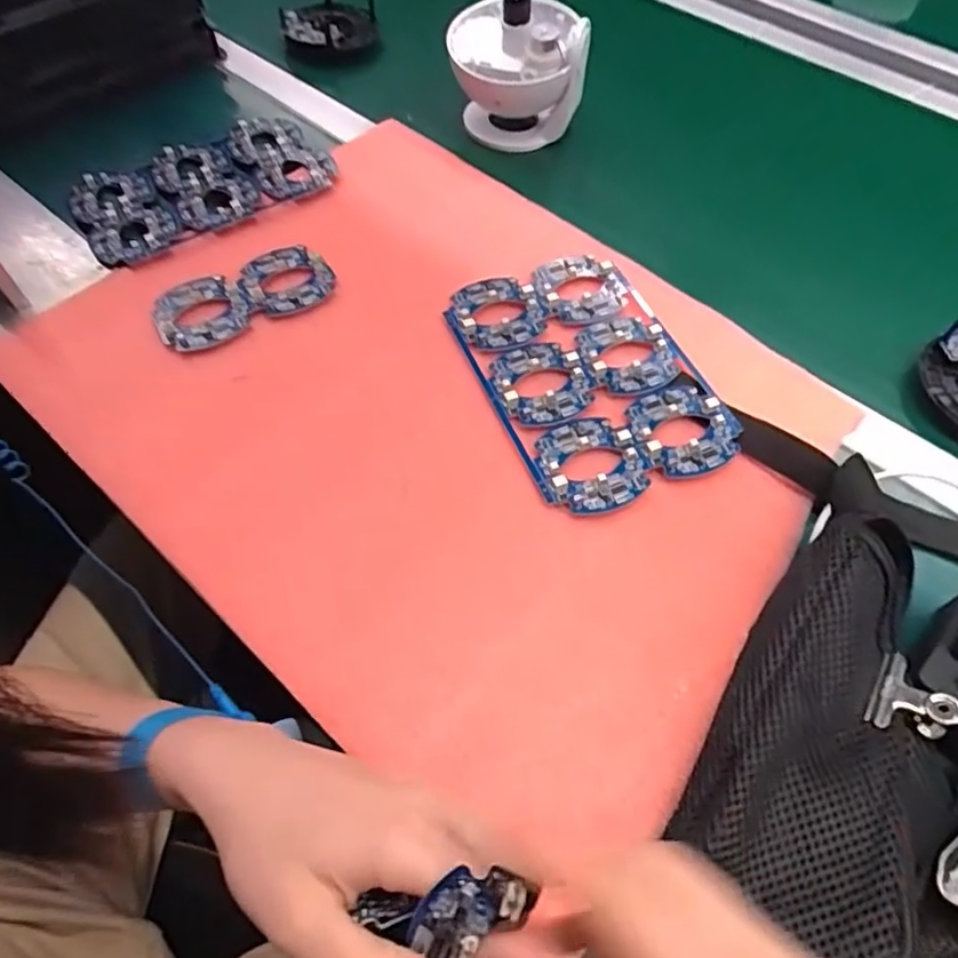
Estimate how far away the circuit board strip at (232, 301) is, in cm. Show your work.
Opposite edges: (156, 331), (331, 267)
Real size ≈ 13.7 cm
Size in pixels = √((331 − 156)² + (331 − 267)²) = 186 px
Focal length ≈ 670 px
Depth = focal length × real size / size in pixels = 670 × 13.7 / 186 = 49.3 cm
